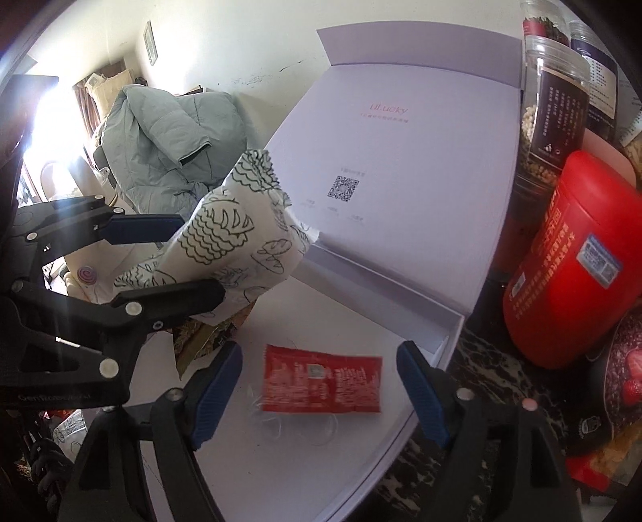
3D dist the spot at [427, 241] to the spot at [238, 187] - 110 mm
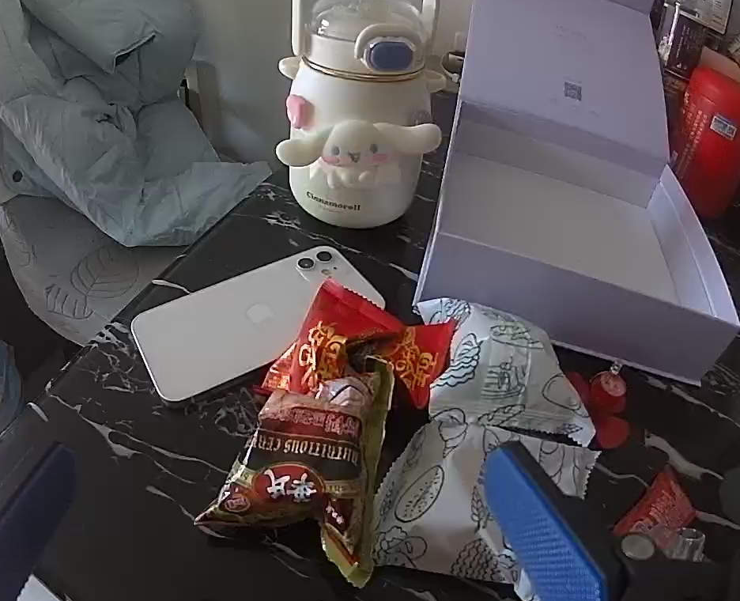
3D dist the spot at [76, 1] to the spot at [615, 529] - 874 mm
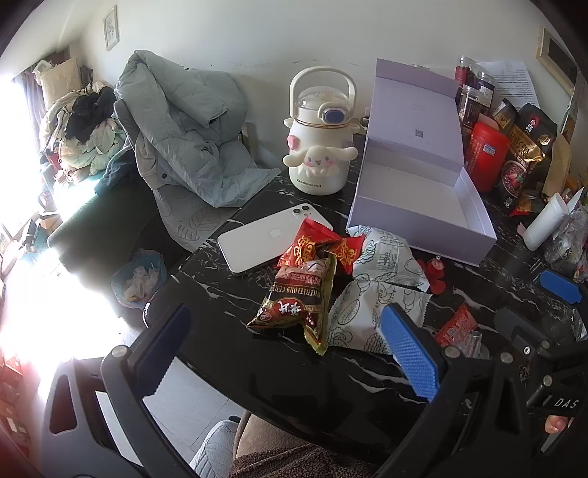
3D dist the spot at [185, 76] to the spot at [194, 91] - 91 mm
